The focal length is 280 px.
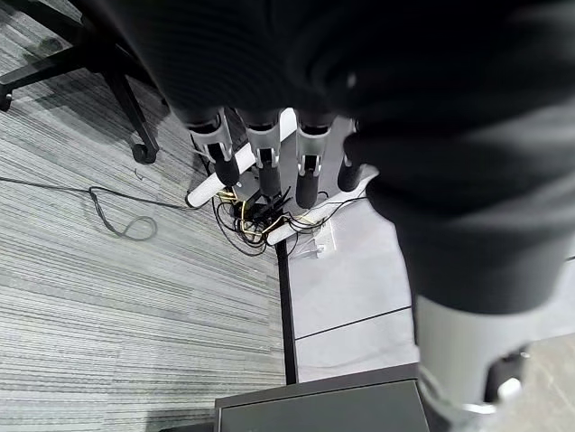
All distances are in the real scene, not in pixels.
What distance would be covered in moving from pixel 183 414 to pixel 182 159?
0.714 meters

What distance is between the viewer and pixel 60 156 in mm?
640

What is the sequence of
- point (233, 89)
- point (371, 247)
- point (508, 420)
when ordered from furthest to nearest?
point (371, 247), point (508, 420), point (233, 89)

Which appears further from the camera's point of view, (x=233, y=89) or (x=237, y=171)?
(x=237, y=171)

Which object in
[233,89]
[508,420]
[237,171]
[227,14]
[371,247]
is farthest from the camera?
[371,247]

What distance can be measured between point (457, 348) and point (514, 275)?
1.03 inches

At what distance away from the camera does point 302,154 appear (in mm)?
146

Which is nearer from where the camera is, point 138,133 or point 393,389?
point 393,389

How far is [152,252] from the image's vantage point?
693mm

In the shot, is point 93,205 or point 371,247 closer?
point 93,205

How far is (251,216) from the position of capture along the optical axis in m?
1.013

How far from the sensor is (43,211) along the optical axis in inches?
22.05

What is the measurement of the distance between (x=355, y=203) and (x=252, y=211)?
14.57 inches

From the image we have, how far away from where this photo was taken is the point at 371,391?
11.70 inches

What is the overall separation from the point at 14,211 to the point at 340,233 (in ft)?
2.684

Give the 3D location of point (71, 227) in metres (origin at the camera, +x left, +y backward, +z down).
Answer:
(0.443, -0.584, 0.025)

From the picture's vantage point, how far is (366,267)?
2.789 feet

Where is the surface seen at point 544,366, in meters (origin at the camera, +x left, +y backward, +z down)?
(-0.220, -0.225, 0.128)

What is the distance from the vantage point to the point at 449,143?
0.174ft

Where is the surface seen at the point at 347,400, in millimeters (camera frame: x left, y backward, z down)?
(-69, -308, 212)

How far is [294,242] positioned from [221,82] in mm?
998

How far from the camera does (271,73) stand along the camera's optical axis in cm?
6.7

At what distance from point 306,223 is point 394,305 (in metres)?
0.401
